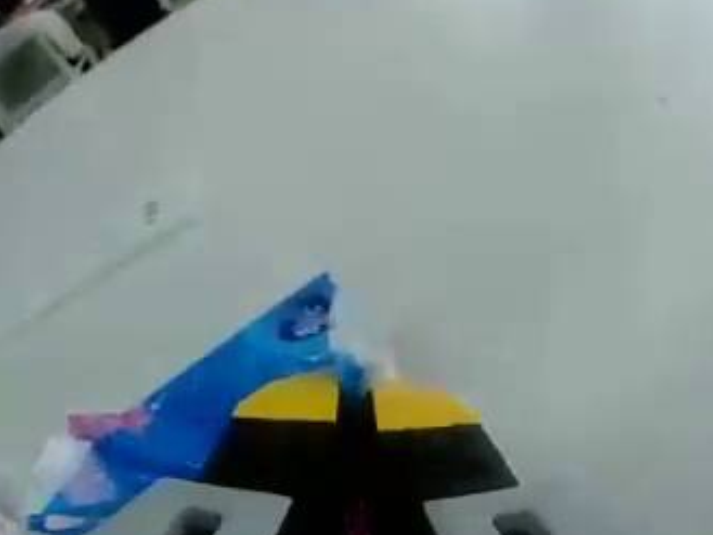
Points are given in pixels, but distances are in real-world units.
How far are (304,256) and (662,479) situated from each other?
18.5cm

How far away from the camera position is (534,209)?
19.3 centimetres

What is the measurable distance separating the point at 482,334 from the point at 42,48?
225.0 cm

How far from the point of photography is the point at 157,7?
6.621 ft

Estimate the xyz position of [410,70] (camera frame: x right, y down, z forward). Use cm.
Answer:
(3.8, -13.3, 29.1)

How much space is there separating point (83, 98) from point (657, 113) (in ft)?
2.375

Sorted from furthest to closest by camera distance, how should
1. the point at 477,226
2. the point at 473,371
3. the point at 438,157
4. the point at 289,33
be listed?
1. the point at 289,33
2. the point at 438,157
3. the point at 477,226
4. the point at 473,371

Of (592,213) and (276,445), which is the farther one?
(592,213)

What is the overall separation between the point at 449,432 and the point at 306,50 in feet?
1.178

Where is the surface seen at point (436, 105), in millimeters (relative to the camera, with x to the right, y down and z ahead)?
(48, -95, 258)

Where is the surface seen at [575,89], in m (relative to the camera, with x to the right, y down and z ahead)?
(0.124, -0.094, 0.222)

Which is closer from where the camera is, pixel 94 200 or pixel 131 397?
pixel 131 397

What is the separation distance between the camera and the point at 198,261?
25.6 centimetres

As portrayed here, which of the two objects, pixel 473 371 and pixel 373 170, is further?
pixel 373 170

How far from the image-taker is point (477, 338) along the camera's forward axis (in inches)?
6.70

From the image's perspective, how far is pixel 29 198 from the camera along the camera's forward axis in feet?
1.413

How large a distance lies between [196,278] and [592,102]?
0.238 metres

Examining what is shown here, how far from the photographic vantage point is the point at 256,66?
389 mm

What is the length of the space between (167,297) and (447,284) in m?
0.156

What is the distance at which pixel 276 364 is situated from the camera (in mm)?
130

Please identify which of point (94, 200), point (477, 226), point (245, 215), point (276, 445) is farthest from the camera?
point (94, 200)

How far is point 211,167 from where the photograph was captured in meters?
0.309

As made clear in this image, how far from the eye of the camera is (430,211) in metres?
0.214
